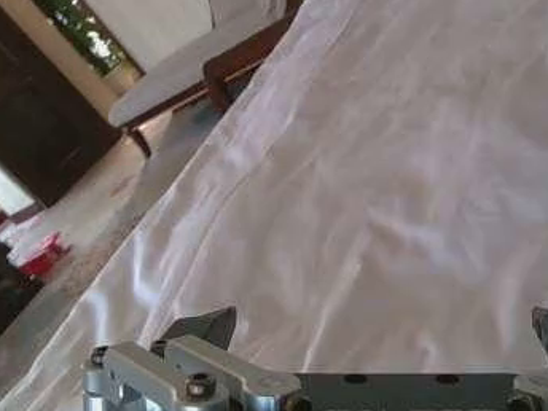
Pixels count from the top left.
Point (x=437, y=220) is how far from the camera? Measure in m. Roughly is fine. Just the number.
0.49
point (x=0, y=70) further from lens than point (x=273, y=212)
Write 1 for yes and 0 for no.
1
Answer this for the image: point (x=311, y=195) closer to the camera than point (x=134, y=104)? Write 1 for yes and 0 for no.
1
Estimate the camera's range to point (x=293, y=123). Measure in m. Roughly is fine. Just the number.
0.82
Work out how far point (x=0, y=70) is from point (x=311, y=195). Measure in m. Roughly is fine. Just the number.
4.88
